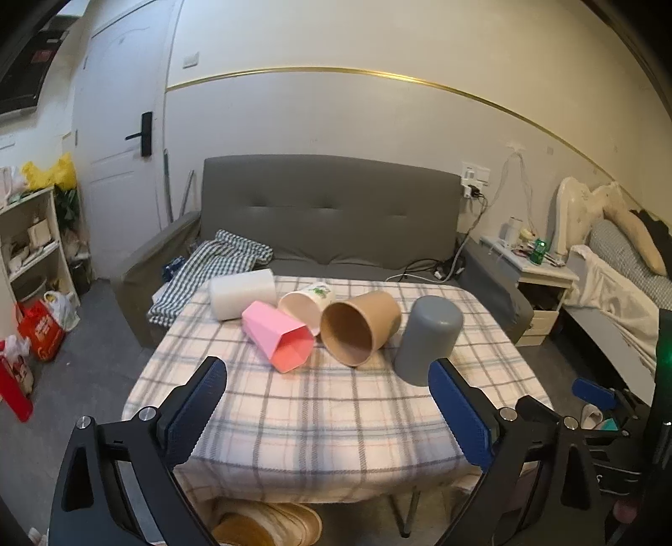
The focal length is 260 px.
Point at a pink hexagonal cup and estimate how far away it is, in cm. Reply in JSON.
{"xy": [276, 338], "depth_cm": 28.7}
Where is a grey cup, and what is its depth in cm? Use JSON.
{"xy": [428, 338], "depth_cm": 27.2}
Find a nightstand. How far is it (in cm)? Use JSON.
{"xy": [534, 269], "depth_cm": 83.2}
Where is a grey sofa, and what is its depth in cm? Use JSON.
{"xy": [328, 219], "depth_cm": 104.1}
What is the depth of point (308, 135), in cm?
99.9
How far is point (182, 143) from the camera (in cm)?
99.8
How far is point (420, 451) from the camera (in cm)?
21.9
